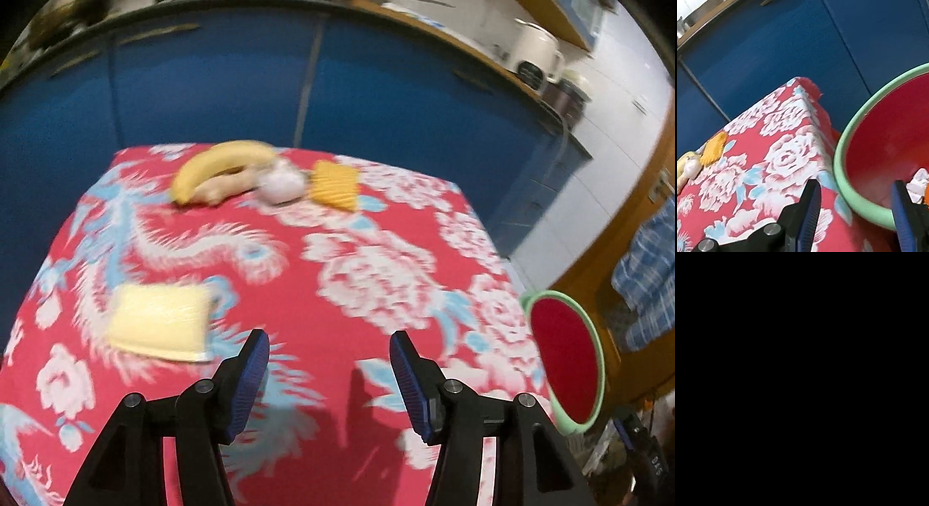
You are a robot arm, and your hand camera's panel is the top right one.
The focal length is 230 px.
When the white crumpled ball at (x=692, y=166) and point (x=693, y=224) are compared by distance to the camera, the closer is point (x=693, y=224).
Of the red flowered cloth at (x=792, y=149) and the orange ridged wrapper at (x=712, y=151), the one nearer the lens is the red flowered cloth.
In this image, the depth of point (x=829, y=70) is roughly 76 centimeters.
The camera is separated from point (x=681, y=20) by 88 centimeters.
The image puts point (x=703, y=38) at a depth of 60 centimeters.
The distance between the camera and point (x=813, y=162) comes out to 27 centimeters.
